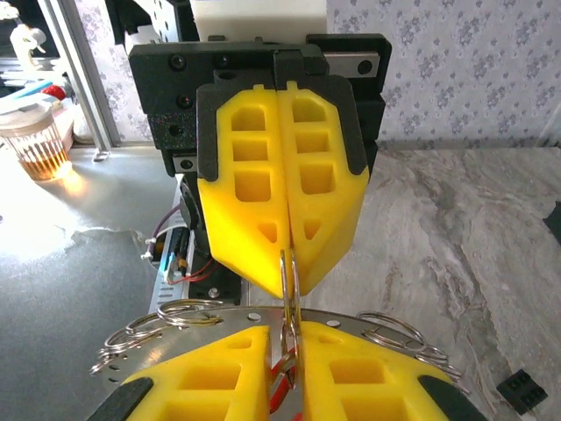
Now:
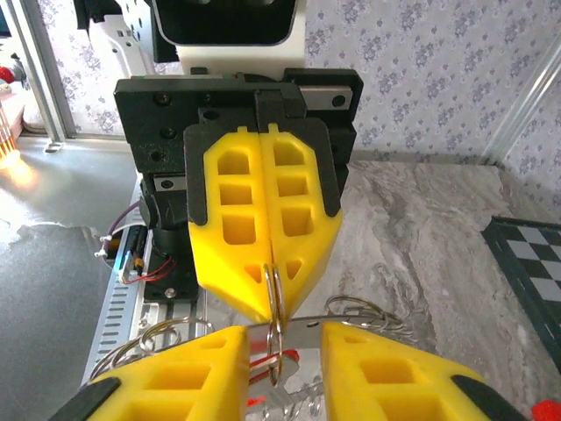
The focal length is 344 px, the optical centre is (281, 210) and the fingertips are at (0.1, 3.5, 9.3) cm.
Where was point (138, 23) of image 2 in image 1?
[165, 27]
